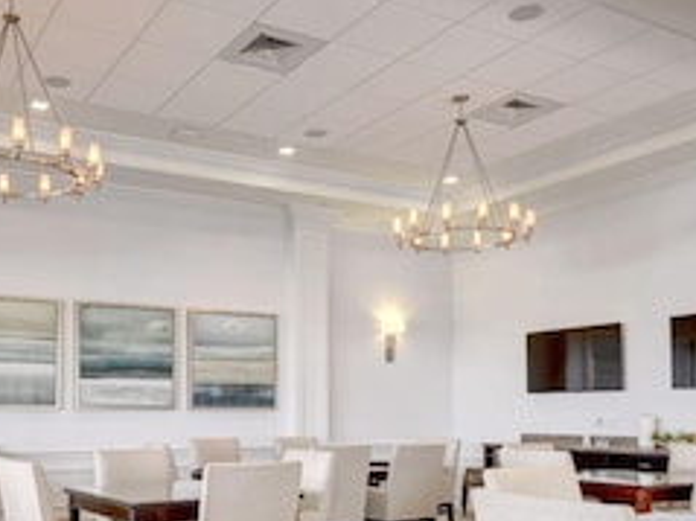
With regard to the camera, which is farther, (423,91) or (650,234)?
(650,234)

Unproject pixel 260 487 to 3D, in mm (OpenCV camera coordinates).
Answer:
(-436, 1123, 4078)

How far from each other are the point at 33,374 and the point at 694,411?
605cm

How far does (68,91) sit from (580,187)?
5126 millimetres

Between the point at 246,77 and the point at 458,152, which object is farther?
the point at 458,152

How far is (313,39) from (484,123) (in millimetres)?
2216

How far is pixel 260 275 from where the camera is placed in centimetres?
918

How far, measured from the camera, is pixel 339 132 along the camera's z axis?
25.0 ft

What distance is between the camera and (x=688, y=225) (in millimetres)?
8509

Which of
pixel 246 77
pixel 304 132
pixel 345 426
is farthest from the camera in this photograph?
pixel 345 426

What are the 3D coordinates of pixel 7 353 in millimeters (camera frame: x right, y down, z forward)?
(-3118, 847, 7424)

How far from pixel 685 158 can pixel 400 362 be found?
3.65 metres

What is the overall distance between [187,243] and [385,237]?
8.54ft

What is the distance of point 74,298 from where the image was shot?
790cm

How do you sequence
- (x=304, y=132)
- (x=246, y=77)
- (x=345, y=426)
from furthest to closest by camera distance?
1. (x=345, y=426)
2. (x=304, y=132)
3. (x=246, y=77)

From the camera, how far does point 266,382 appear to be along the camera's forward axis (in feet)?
29.5

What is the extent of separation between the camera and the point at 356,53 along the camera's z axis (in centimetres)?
605

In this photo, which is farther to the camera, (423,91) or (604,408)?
(604,408)

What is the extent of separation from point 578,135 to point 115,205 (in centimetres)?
428

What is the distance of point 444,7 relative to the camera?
5462 millimetres

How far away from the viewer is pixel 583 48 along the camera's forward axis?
6151 millimetres

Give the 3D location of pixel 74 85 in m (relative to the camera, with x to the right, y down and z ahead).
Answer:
(-2.04, -1.26, 6.32)

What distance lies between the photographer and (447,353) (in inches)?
416
